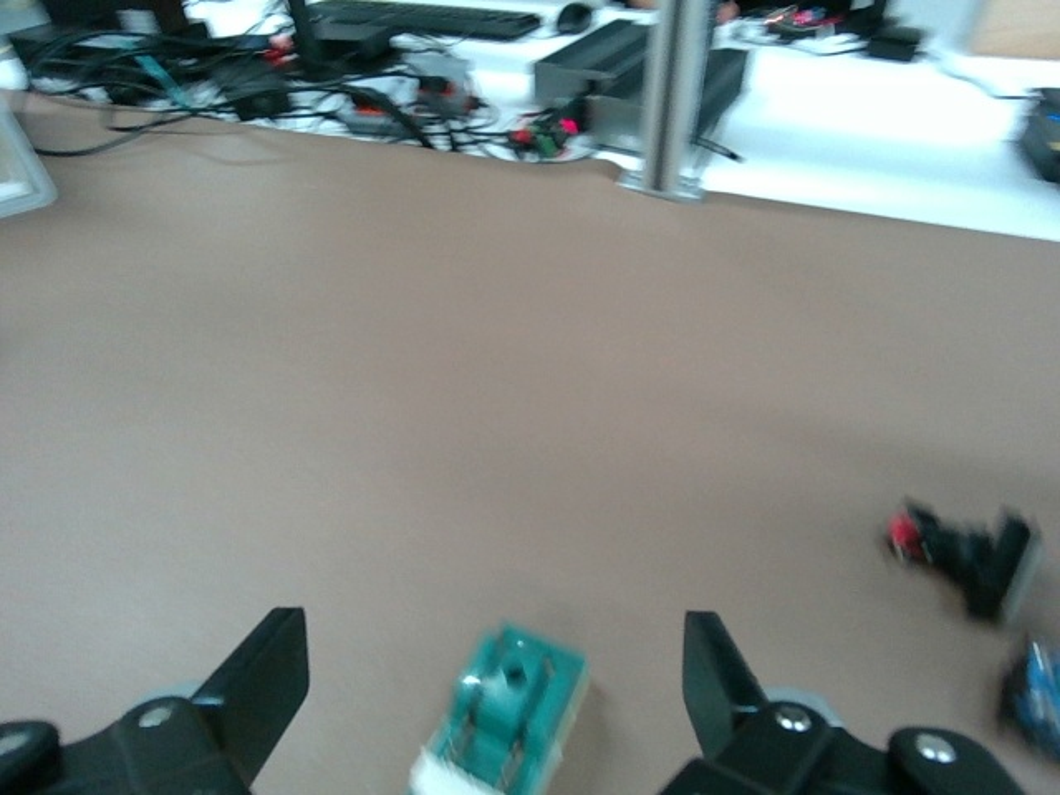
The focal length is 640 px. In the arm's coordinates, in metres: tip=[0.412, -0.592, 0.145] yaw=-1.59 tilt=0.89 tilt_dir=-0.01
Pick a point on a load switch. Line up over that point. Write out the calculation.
Load switch: pixel (505, 721)
Going straight down, the gripper lands at: (515, 785)
Offset right in the picture ≈ -0.003 m
Offset up in the picture ≈ 0.020 m
Picture right, in the arm's axes = (cos(yaw), sin(yaw)) = (cos(-1.59), sin(-1.59)) = (-0.019, -1.000)
Picture up, in the arm's axes = (-sin(yaw), cos(yaw)) = (1.000, -0.019)
Move = offset right · picture right + offset up · picture up = -0.003 · (-0.019, -1.000) + 0.020 · (1.000, -0.019) = (0.020, 0.003) m
Goal = tip + move = (0.412, -0.592) + (0.020, 0.003) = (0.432, -0.589) m
Distance to move = √(0.020² + 0.003²) = 0.02022 m
Lined up to begin with (within 0.02 m)? 0.02022 ≥ 0.02, so no
